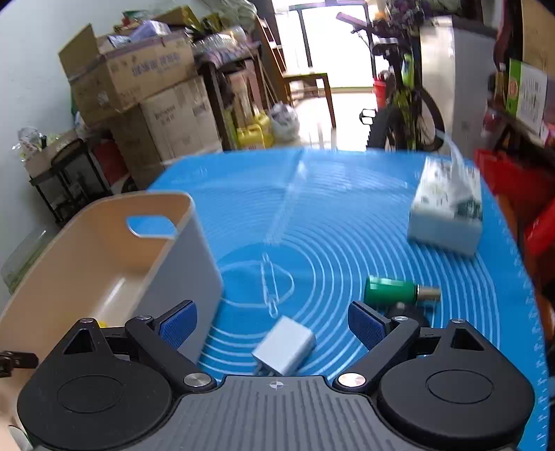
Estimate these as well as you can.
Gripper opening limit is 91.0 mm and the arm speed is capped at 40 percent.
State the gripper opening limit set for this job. 91.0 mm
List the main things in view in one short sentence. In view are a blue tabletop, an open box, a small whitish block, a green object, a dark rounded object, a tissue box, cardboard boxes, a stool and a bicycle.
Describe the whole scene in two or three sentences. A blue work surface holds a large open box on the left, with a small whitish block, a green object, a dark rounded object and a tissue box spread across the rest. Two black gripper fingers reach in from the bottom of the view. Behind the table is a cluttered room with stacked cardboard boxes, a stool and a bicycle.
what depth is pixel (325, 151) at About 506 millimetres
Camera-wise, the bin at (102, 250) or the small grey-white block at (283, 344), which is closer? The small grey-white block
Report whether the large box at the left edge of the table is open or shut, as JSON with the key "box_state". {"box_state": "open"}
